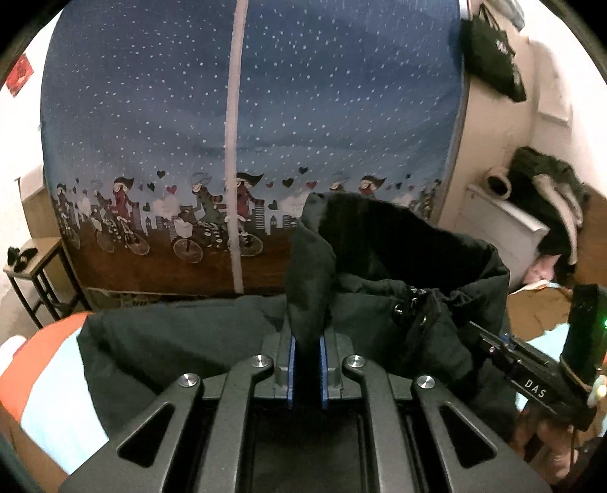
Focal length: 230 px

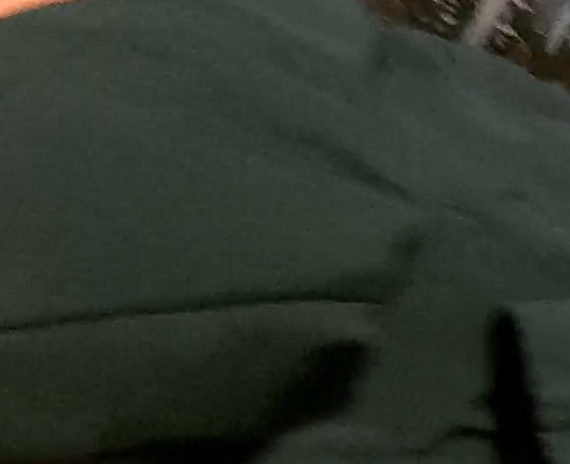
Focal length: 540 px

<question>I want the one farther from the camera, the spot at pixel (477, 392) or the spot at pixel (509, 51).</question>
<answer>spot at pixel (509, 51)</answer>
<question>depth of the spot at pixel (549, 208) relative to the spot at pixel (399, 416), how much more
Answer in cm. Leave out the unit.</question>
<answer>6.5</answer>
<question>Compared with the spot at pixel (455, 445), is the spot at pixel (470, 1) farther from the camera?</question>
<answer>yep</answer>
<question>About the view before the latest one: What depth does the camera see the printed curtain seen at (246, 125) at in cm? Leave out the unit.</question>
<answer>49.3</answer>
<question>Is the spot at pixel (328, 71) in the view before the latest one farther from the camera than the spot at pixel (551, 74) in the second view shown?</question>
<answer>nope</answer>
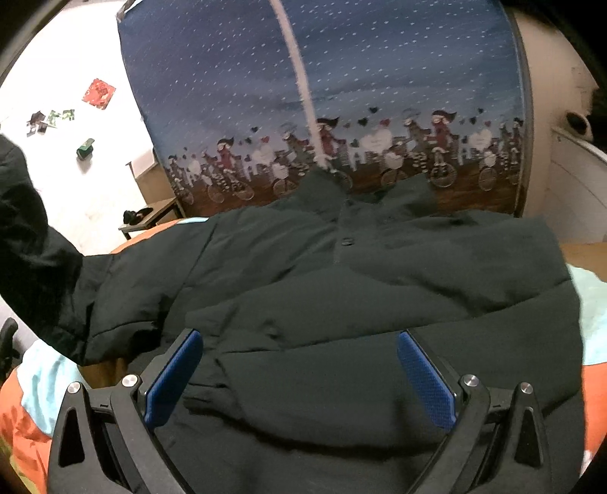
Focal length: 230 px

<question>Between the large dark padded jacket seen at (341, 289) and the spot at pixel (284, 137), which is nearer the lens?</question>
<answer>large dark padded jacket seen at (341, 289)</answer>
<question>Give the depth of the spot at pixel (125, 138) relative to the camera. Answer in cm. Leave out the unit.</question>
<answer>139.7</answer>
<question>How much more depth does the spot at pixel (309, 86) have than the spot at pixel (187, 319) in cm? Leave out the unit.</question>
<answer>29.2</answer>
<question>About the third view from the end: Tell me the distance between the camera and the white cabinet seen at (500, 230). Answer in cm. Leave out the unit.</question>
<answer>67.4</answer>
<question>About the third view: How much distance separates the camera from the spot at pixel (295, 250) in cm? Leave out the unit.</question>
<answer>27.7</answer>
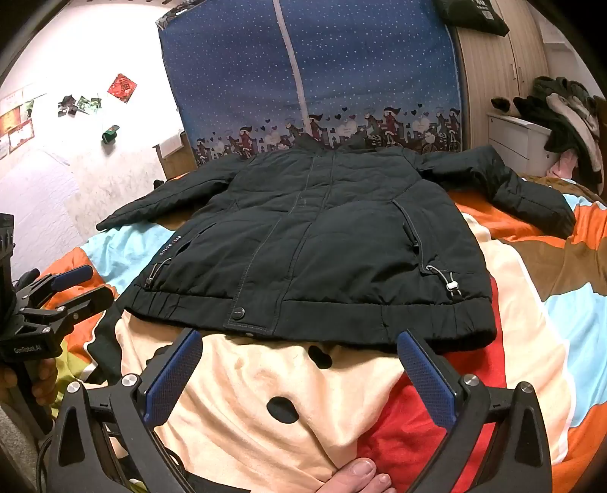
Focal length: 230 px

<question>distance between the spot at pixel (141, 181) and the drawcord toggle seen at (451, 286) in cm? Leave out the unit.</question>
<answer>266.1</answer>
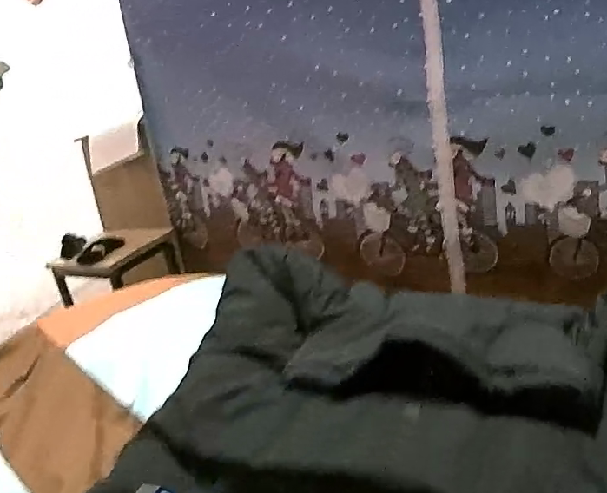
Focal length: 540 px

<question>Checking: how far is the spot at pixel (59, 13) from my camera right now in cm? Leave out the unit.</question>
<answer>219.9</answer>
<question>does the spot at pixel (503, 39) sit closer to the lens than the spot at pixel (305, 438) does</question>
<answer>nope</answer>
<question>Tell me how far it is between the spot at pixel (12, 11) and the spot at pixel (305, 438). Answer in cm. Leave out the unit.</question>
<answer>254.9</answer>
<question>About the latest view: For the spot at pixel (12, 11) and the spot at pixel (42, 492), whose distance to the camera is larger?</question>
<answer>spot at pixel (12, 11)</answer>
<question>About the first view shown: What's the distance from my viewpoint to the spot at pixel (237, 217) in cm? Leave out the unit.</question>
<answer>61.3</answer>
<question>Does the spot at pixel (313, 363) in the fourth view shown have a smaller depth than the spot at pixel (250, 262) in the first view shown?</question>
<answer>yep</answer>
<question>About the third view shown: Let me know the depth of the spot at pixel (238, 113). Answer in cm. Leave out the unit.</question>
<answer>64.2</answer>
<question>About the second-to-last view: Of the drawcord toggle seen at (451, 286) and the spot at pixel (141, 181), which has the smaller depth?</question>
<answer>drawcord toggle seen at (451, 286)</answer>
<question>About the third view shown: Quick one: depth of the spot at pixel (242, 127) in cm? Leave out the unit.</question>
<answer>67.3</answer>
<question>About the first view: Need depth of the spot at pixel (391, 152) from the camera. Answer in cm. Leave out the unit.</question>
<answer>61.9</answer>
